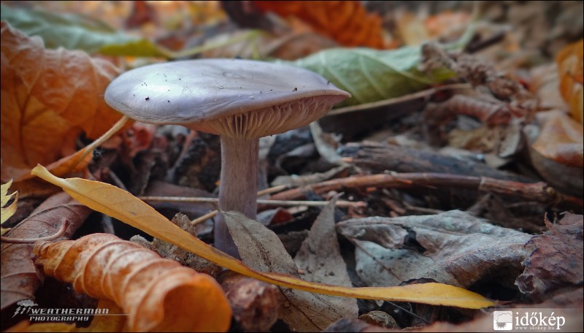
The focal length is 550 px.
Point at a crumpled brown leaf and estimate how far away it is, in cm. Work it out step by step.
Location: (434, 250)
Edges: (336, 228), (528, 253)
Span in the image = √((528 - 336)² + (253 - 228)²) = 194 px
True span ≈ 5.0 cm
Depth = focal length × true span / span in the image = 550 × 5.0 / 194 = 14.2 cm
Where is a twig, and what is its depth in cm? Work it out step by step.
Location: (438, 181)
Edges: (271, 196), (580, 198)
Span in the image = √((580 - 271)² + (198 - 196)²) = 309 px
True span ≈ 9.7 cm
Depth = focal length × true span / span in the image = 550 × 9.7 / 309 = 17.3 cm
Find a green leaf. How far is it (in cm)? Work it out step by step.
Location: (373, 71)
Edges: (288, 63), (453, 76)
Span in the image = √((453 - 288)² + (76 - 63)²) = 166 px
True span ≈ 7.0 cm
Depth = focal length × true span / span in the image = 550 × 7.0 / 166 = 23.2 cm
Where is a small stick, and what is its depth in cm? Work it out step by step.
Location: (258, 201)
Edges: (140, 198), (363, 205)
Span in the image = √((363 - 140)² + (205 - 198)²) = 223 px
True span ≈ 6.8 cm
Depth = focal length × true span / span in the image = 550 × 6.8 / 223 = 16.8 cm
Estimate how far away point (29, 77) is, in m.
0.171
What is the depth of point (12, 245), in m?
0.122
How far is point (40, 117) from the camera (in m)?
0.172
